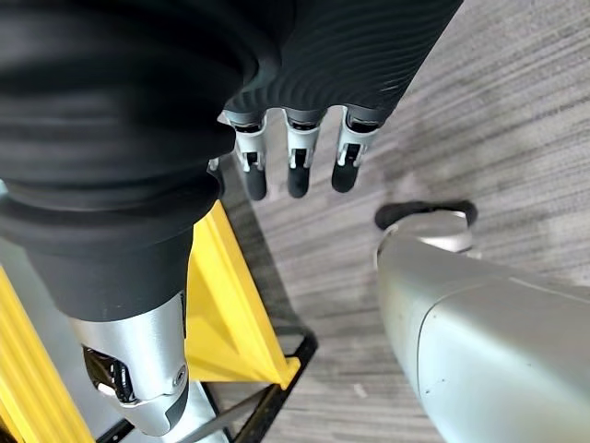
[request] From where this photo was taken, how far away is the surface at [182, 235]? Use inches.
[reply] 2.7 inches
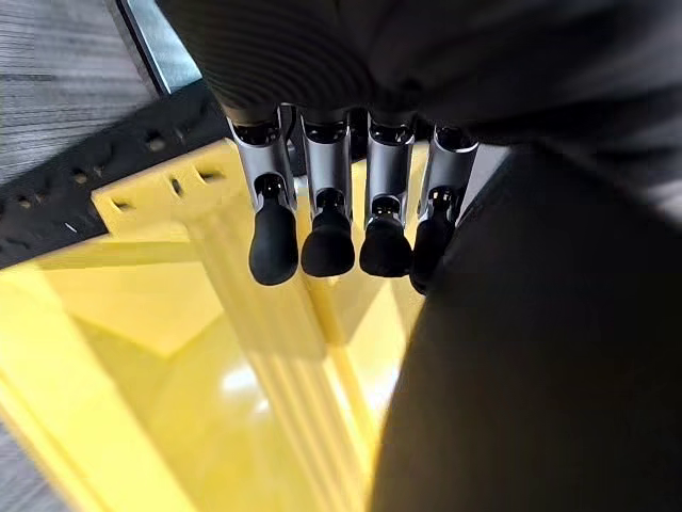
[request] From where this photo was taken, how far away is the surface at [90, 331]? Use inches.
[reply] 13.5 inches
